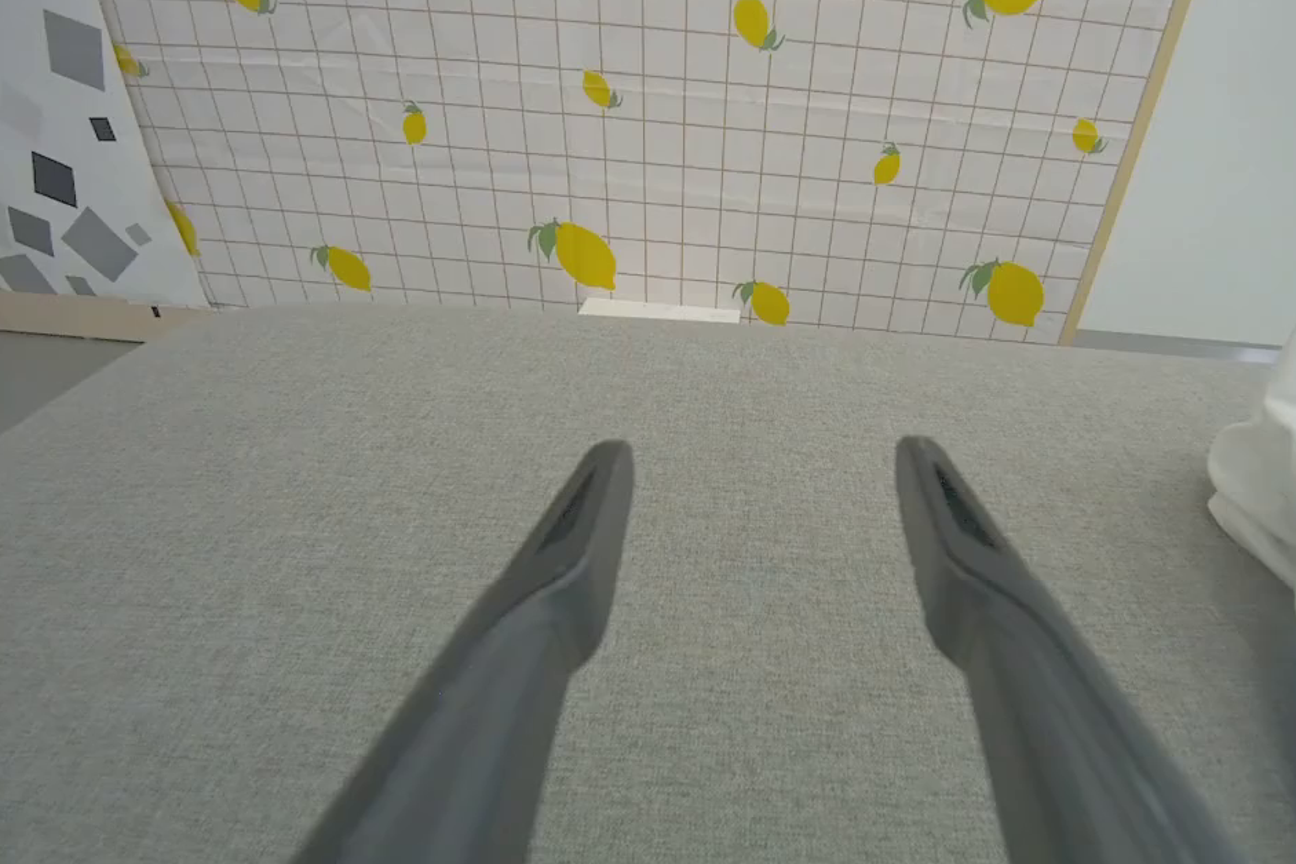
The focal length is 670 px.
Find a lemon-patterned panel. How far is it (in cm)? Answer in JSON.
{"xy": [687, 119], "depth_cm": 80.9}
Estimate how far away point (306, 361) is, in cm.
35.4
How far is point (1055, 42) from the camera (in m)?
0.749
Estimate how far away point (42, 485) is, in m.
0.266
